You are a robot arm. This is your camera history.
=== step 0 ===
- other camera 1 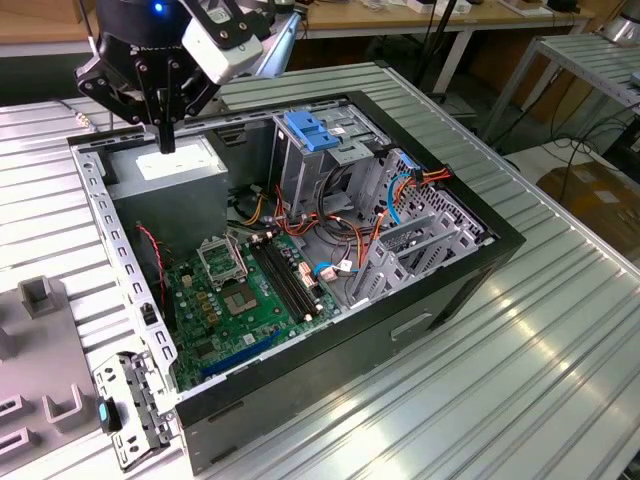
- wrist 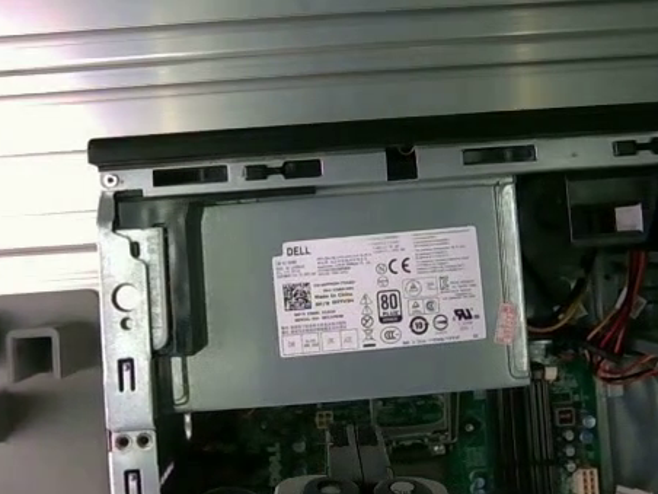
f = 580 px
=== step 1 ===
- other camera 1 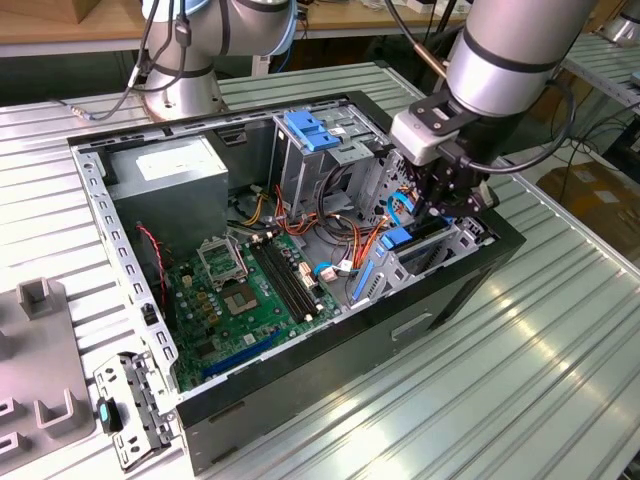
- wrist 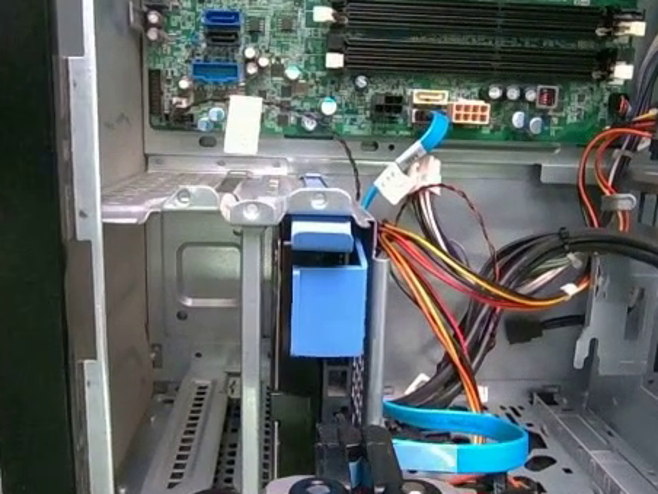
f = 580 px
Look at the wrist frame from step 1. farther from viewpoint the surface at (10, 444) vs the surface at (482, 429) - The surface at (482, 429)
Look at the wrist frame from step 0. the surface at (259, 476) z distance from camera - 354 millimeters
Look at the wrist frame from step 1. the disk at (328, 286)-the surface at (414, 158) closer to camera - The disk at (328, 286)
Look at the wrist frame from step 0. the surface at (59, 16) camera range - 372 millimeters
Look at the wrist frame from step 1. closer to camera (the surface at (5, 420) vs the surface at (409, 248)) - The surface at (5, 420)
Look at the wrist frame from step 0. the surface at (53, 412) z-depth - 365 millimeters
